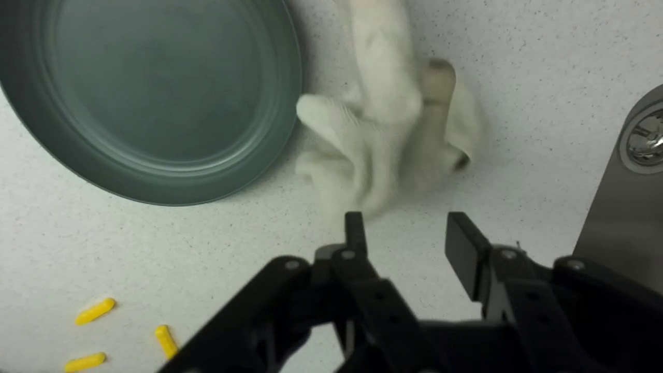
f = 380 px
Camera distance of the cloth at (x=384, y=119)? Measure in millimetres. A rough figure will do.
302 mm

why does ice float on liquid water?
Ice is less dense than liquid water.

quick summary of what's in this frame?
A black gripper is over a speckled white surface with a dark green plate, some off-white fabric, a few small yellow sticks and a grey metallic item at the right edge.

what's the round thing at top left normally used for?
Serving or eating food

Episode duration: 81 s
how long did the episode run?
The episode ran for 81 s.

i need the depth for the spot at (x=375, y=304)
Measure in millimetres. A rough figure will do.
94 mm

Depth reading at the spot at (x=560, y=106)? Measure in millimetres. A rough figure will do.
368 mm

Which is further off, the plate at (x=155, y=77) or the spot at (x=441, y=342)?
the plate at (x=155, y=77)

